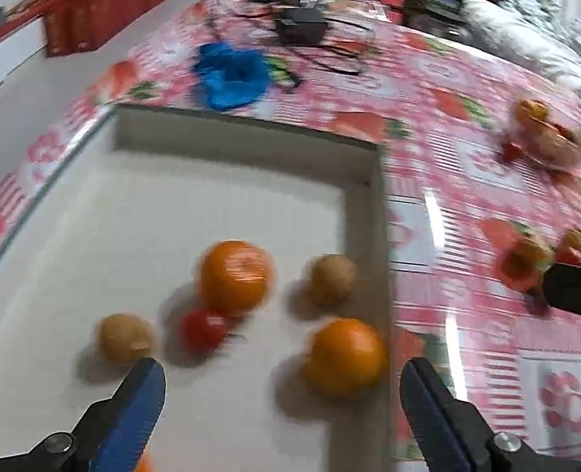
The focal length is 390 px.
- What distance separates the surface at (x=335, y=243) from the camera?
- 24.3 cm
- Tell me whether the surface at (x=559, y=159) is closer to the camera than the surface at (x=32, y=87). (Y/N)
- Y
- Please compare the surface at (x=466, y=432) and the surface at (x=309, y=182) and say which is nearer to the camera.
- The surface at (x=466, y=432)
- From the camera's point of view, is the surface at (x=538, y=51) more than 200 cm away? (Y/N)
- N
